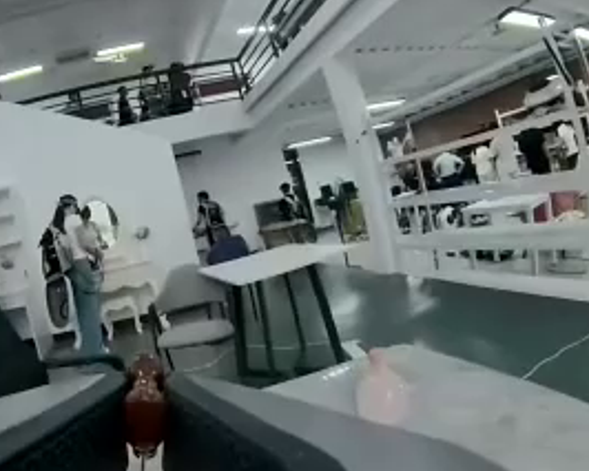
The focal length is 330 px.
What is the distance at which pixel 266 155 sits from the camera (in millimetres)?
5965

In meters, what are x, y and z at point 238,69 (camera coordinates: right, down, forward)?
(-0.862, -3.036, 5.776)

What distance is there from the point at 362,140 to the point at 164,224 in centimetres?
219.8

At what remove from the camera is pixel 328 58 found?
337.6 centimetres

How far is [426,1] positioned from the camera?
8.904ft

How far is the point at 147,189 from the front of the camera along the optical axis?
3.325 meters

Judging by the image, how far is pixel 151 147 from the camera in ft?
11.072

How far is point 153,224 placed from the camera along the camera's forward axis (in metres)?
3.337

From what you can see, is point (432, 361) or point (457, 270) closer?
point (432, 361)

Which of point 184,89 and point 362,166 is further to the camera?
point 184,89

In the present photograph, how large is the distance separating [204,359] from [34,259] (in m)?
2.095

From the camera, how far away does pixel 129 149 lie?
324.7cm

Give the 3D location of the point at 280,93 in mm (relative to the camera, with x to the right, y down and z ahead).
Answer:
(-109, -1891, 4437)

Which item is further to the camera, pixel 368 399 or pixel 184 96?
pixel 184 96

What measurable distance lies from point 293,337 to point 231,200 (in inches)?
137.71

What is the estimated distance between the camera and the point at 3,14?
3880 millimetres

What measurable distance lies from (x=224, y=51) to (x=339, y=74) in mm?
5774

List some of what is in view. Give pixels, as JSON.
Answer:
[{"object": "spoon", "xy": [142, 410]}]
